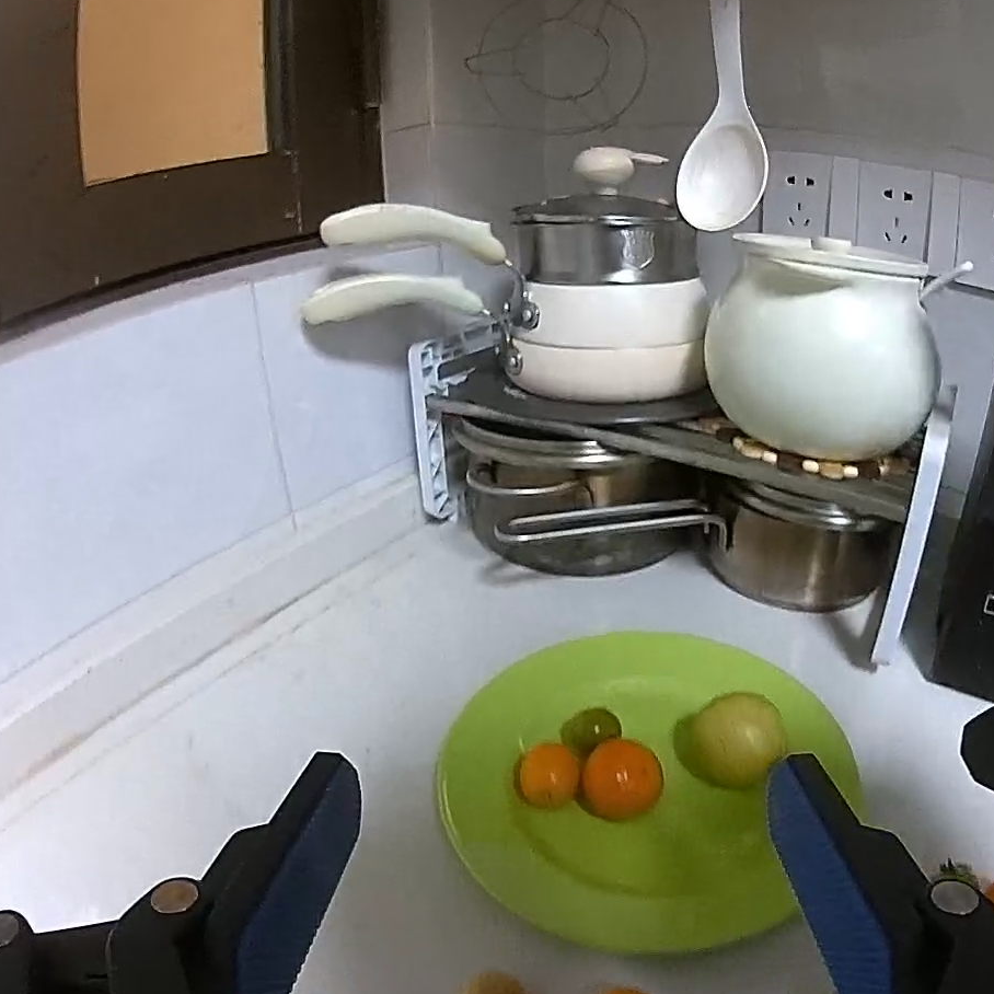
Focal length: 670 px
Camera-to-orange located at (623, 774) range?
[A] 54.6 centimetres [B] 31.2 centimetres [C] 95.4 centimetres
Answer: [B]
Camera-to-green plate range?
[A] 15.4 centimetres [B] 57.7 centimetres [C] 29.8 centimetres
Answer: [C]
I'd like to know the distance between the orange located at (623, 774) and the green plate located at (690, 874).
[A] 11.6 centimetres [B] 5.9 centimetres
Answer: [B]
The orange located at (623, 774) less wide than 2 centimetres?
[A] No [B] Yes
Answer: [A]
